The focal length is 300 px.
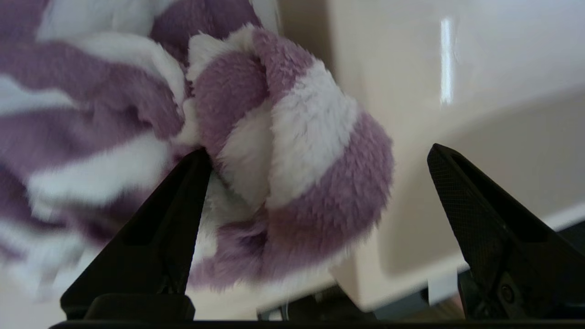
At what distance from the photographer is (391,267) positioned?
0.637 feet

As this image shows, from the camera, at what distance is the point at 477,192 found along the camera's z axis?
0.297 ft

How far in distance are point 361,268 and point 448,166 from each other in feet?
0.335

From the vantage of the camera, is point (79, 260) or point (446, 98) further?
point (446, 98)

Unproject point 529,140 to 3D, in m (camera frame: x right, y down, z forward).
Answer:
(0.223, -0.027, 0.277)

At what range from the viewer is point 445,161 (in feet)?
0.348

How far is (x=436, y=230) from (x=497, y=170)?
0.312 ft

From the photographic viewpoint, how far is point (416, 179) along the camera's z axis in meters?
0.254

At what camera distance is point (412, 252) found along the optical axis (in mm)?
205

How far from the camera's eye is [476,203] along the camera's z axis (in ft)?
0.292

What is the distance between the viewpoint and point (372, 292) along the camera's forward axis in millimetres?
192

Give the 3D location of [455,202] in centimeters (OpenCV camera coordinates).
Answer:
(5.6, 1.2, 10.1)

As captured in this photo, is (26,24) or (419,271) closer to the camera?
(26,24)

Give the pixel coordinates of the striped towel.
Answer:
(284, 150)

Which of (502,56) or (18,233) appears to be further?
(502,56)

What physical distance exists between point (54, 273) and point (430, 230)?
0.234m

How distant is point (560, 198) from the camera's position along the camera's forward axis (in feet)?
0.741

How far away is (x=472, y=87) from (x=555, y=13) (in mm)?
124
